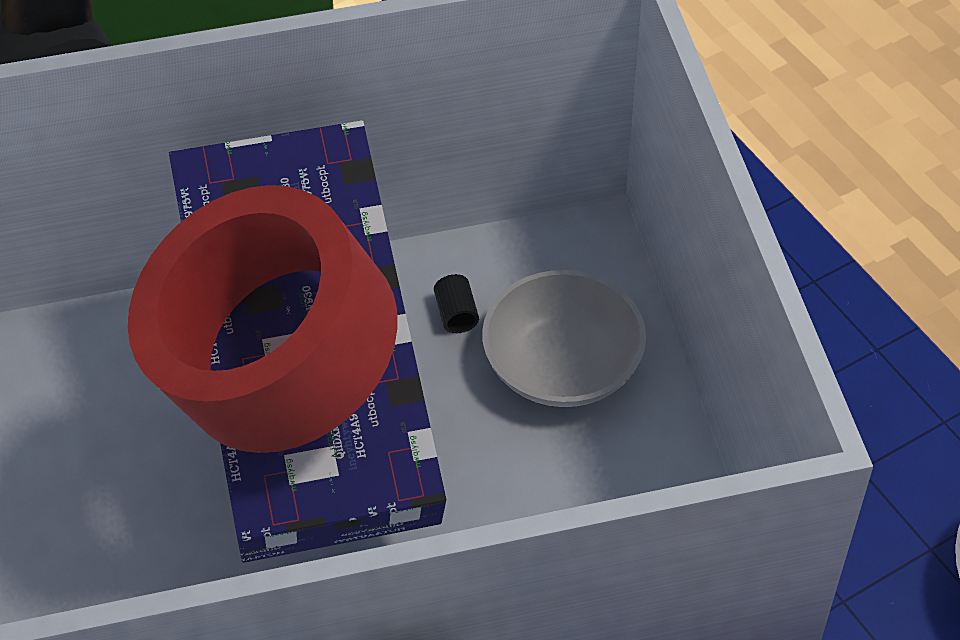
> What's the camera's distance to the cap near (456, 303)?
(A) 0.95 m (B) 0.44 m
A
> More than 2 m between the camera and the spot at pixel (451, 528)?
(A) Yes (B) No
B
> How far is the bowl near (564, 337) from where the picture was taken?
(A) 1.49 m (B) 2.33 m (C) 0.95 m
C
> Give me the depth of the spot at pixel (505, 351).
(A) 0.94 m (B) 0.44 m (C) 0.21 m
A
